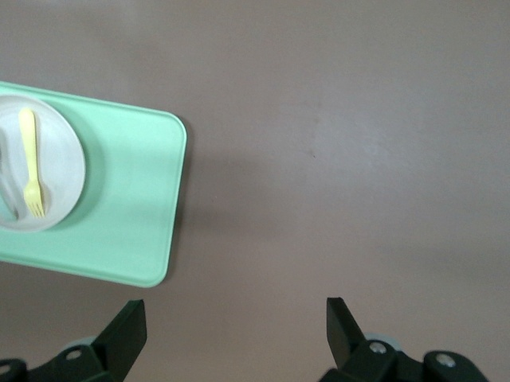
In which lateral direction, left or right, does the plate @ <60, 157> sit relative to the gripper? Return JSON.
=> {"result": "left"}
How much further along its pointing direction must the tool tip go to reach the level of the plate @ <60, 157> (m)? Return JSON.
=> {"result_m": 0.305}
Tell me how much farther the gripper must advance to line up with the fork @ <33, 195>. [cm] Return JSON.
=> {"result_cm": 29.6}
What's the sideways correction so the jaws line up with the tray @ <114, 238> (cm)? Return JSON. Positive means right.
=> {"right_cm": -20.5}
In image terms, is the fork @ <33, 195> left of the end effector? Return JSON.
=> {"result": true}
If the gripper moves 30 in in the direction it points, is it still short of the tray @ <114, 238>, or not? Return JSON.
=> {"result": false}
